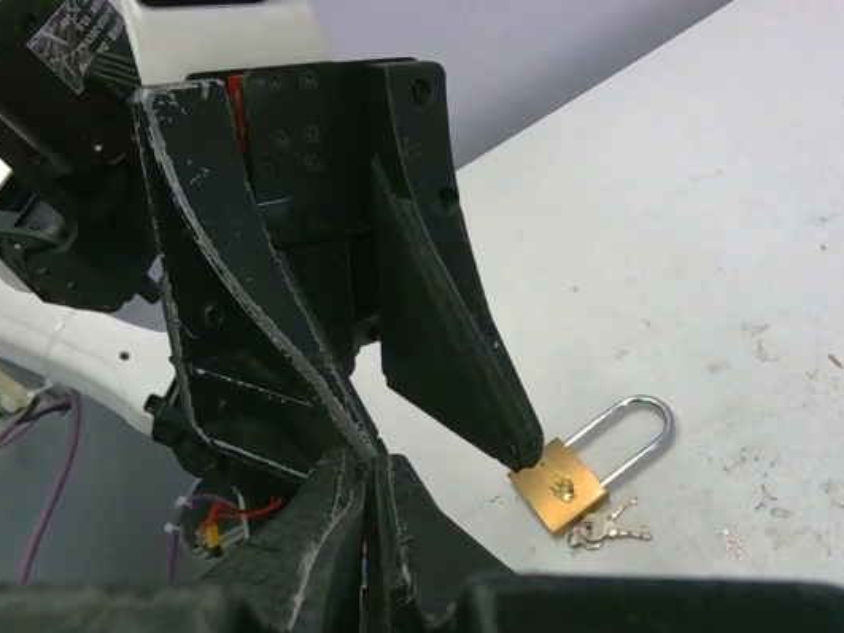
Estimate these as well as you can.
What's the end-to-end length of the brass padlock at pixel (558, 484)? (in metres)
0.118 m
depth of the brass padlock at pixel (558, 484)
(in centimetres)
46.7 cm
